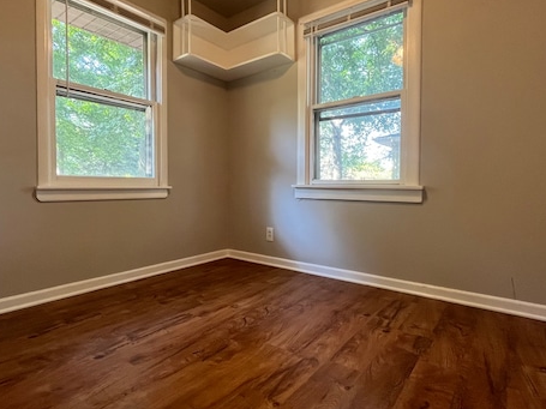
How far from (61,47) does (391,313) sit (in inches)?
109

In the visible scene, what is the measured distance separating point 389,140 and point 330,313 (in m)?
1.33

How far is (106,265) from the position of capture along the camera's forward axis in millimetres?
2353

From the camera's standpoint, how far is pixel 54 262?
6.81 feet

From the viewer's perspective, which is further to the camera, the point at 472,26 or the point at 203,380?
the point at 472,26

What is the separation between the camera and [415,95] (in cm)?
214

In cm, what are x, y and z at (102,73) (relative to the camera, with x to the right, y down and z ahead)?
(-129, -99, 229)

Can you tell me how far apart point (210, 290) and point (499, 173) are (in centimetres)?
204

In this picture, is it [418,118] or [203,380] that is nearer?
[203,380]

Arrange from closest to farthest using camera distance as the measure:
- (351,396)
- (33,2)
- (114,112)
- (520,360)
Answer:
1. (351,396)
2. (520,360)
3. (33,2)
4. (114,112)

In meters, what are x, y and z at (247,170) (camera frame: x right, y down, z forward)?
(-0.26, -0.35, 3.13)

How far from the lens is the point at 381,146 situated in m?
2.37

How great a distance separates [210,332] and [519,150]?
2.04 meters

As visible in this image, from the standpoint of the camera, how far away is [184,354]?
4.64 ft

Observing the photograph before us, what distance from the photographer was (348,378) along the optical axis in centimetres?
124

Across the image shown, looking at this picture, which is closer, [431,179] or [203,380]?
[203,380]

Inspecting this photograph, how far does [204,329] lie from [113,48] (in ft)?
7.22

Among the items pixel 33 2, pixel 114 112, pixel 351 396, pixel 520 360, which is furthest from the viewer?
pixel 114 112

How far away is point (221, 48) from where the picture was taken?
3.03 meters

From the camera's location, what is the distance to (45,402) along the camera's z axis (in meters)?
1.09

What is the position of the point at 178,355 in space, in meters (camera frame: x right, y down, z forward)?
(-0.42, 0.67, 1.40)

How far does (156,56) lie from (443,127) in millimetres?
2343

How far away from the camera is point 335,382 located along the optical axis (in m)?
1.22
